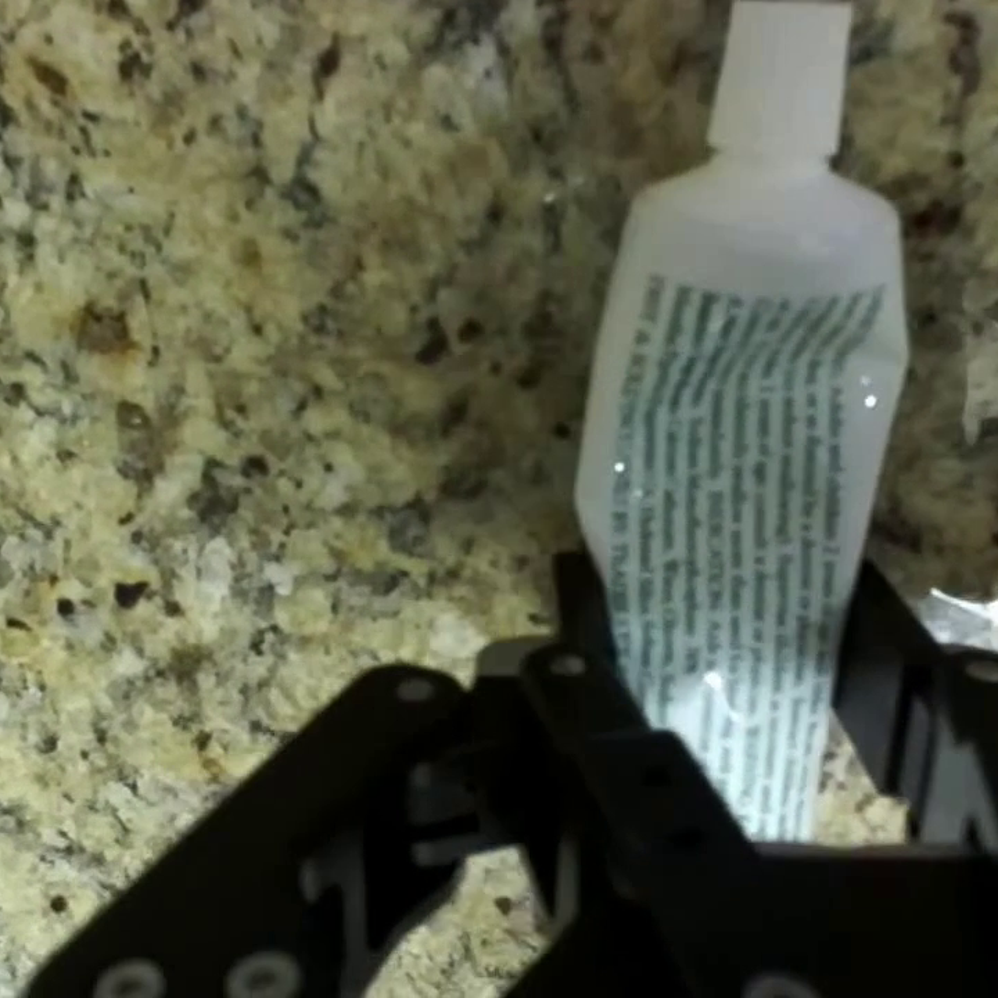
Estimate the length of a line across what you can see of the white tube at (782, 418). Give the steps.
Real size: about 4.3 cm
Opposite edges: (591, 381), (889, 439)
Apparent size = sqrt((889 - 591)^2 + (439 - 381)^2) = 304 px
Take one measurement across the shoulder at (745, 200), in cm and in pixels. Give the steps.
Real size: about 3.4 cm
Opposite edges: (640, 196), (895, 208)
Apparent size = sqrt((895 - 640)^2 + (208 - 196)^2) = 255 px
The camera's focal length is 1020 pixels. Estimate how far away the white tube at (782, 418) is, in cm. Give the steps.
Depth = focal length * real size / apparent size = 1020 * 4.3 / 304 = 14.4 cm
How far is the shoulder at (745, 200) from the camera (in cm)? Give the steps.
Depth = focal length * real size / apparent size = 1020 * 3.4 / 255 = 13.6 cm
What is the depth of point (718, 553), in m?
0.149
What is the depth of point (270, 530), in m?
0.189
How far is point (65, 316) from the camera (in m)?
0.183
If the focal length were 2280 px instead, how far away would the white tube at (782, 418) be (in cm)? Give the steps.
Depth = focal length * real size / apparent size = 2280 * 4.3 / 304 = 32.2 cm
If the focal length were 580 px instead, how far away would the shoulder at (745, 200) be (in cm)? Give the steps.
Depth = focal length * real size / apparent size = 580 * 3.4 / 255 = 7.7 cm
